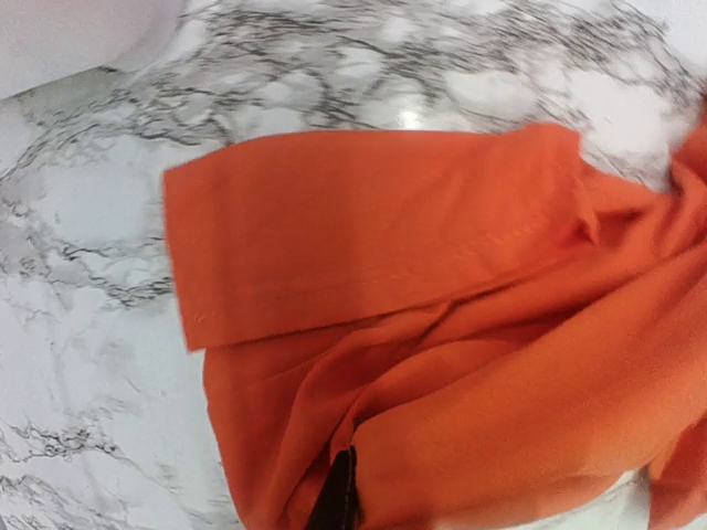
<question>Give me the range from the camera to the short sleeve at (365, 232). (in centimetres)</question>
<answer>Approximately 13.1 cm.</answer>
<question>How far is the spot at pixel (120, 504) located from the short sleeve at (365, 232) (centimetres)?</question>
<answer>Approximately 19.9 cm.</answer>
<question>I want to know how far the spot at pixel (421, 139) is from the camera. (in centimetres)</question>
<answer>Approximately 13.3 cm.</answer>
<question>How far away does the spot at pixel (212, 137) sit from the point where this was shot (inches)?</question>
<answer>Approximately 5.5 in.</answer>
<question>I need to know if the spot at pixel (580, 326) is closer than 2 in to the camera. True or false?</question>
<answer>False.</answer>
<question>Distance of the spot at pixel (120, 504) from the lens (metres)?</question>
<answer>Approximately 0.151 m.</answer>
